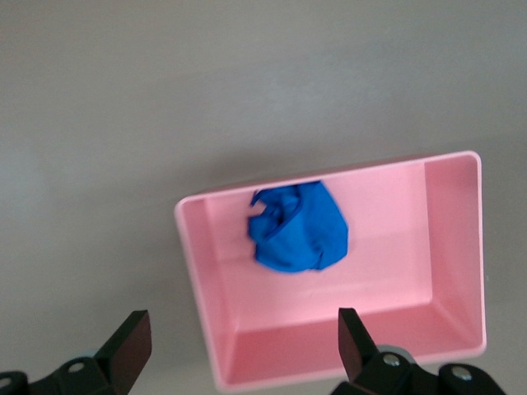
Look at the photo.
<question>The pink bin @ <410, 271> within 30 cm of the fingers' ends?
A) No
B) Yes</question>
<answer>A) No</answer>
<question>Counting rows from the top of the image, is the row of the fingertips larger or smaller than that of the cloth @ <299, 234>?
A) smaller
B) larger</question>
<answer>B) larger</answer>
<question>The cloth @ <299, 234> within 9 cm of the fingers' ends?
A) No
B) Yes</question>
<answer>A) No</answer>
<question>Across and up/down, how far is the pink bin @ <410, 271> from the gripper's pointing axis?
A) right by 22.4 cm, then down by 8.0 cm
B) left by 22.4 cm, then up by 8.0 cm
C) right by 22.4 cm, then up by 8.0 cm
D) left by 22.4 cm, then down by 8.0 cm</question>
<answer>A) right by 22.4 cm, then down by 8.0 cm</answer>
